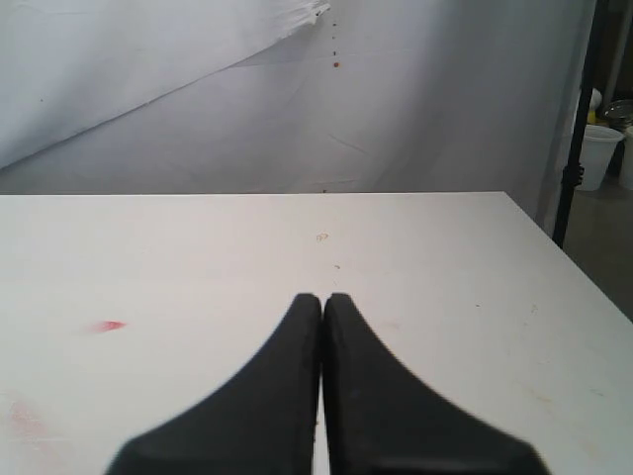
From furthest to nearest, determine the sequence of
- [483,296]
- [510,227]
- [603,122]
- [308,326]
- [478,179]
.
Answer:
1. [603,122]
2. [478,179]
3. [510,227]
4. [483,296]
5. [308,326]

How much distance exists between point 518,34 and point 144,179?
0.77m

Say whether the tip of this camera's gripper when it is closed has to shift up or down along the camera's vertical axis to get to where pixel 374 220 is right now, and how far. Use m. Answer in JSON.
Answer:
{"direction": "up", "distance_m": 0.031}

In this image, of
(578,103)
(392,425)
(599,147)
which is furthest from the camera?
(599,147)

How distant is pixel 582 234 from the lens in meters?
2.22

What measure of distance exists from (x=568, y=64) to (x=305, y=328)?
1009mm

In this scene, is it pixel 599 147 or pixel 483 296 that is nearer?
pixel 483 296

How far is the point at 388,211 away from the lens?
66.1cm

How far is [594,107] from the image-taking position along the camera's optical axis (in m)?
3.34

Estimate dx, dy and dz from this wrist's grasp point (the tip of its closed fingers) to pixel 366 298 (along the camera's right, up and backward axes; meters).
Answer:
(0.049, -0.046, -0.361)

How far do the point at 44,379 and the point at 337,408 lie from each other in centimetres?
37.8

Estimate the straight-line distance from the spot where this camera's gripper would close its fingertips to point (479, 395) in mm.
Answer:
299

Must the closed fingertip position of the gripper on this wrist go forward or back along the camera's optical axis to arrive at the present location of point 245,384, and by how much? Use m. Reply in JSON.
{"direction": "back", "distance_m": 0.045}

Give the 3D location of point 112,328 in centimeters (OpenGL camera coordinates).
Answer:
(-17.9, -9.7, -43.3)

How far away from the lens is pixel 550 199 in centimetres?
102.9

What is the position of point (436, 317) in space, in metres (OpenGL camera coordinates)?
(0.113, -0.093, -0.457)

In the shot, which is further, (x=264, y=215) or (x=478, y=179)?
(x=478, y=179)

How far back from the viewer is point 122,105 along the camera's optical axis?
0.92 metres

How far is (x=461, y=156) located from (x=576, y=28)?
30.2 cm

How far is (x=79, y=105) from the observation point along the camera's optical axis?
35.81 inches

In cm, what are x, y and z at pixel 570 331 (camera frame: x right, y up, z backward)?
(23.1, -10.2, -44.6)

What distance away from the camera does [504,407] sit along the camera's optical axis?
0.36 meters

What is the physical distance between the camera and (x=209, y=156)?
3.205 feet

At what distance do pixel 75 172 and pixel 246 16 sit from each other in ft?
1.49

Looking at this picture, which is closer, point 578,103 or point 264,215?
point 264,215

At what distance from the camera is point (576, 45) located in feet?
3.01

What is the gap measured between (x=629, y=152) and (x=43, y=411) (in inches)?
126.21
